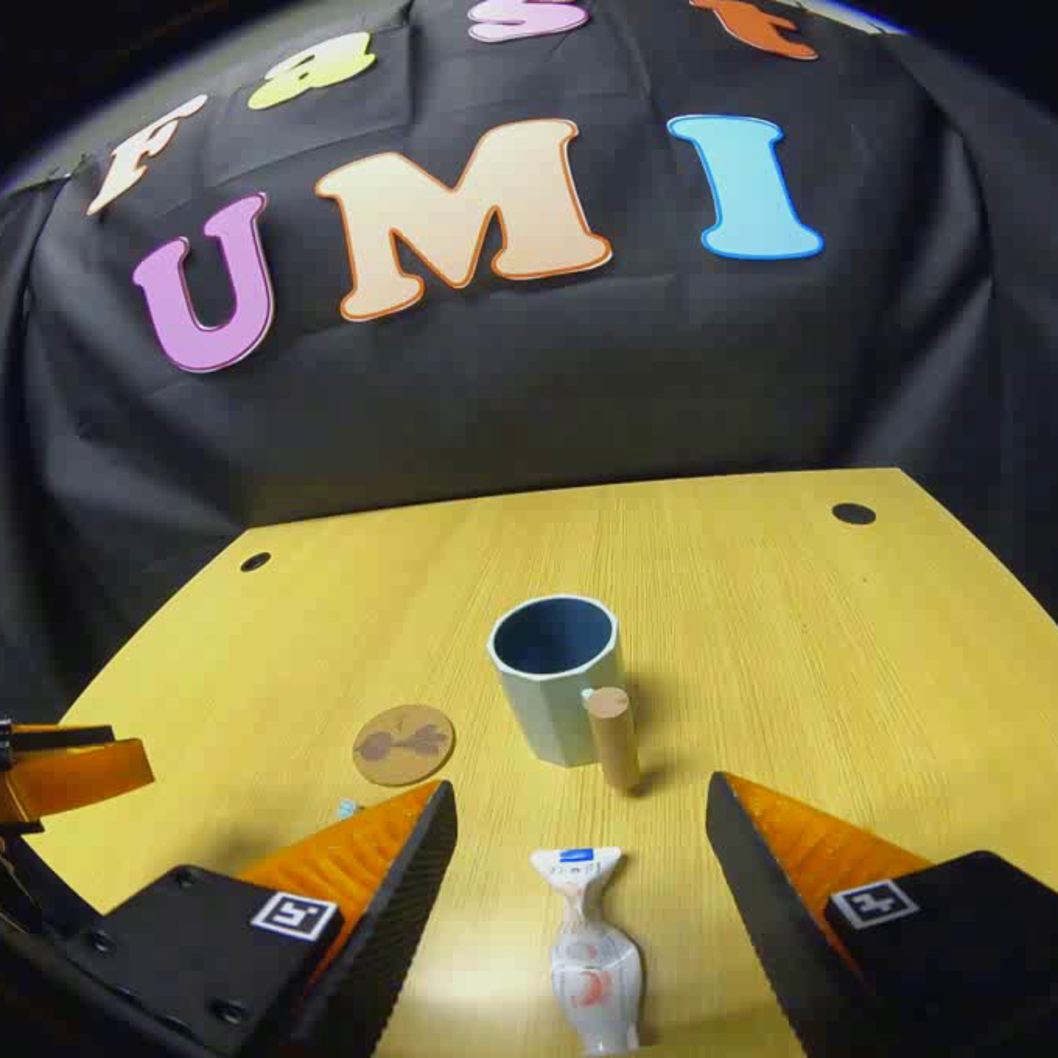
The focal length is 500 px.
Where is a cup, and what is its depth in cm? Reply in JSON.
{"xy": [553, 643], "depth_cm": 32.4}
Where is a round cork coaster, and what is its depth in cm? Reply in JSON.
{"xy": [408, 733], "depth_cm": 33.6}
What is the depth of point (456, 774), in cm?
30.4
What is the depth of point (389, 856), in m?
0.092
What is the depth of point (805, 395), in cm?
61.2
